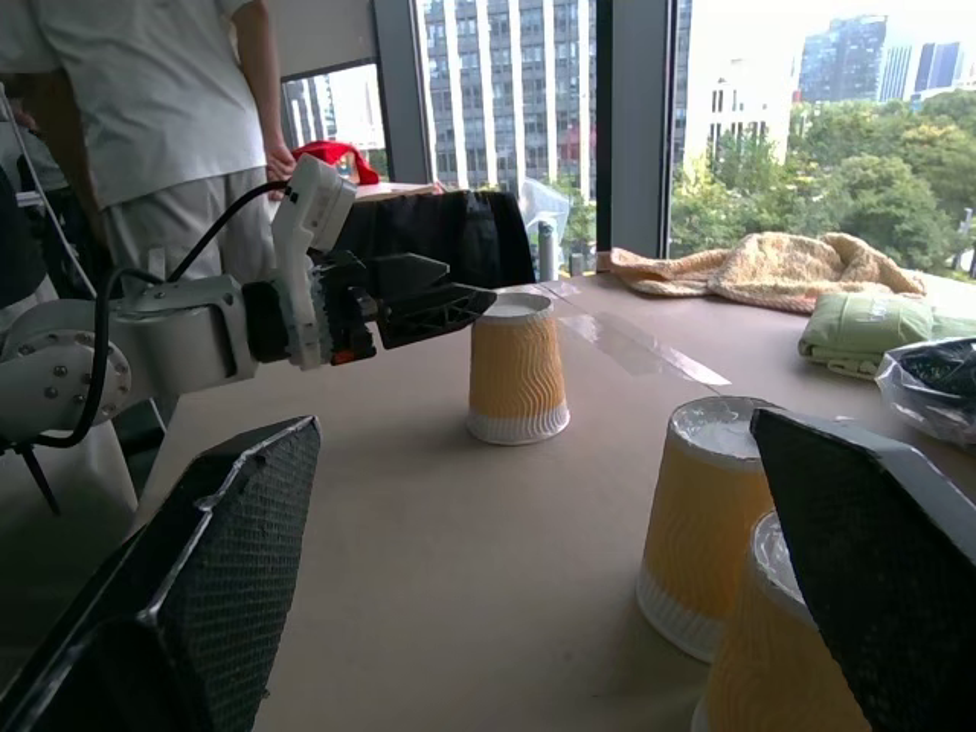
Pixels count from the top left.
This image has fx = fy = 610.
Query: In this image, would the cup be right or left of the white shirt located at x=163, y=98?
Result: right
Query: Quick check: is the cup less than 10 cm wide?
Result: yes
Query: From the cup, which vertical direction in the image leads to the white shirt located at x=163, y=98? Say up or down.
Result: up
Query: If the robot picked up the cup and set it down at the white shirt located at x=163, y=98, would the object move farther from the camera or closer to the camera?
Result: farther
